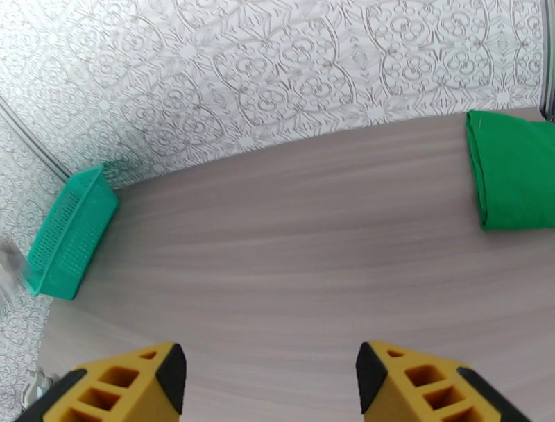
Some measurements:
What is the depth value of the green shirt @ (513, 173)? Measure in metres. Somewhere near 0.238 m.
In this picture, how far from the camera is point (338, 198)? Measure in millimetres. Looks like 378 mm.
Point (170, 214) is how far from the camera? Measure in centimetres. That's 51.7 cm.
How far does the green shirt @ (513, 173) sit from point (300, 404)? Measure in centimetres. They're about 34.0 cm apart.
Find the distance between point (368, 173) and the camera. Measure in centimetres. That's 38.1 cm.
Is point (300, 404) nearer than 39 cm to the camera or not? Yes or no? yes
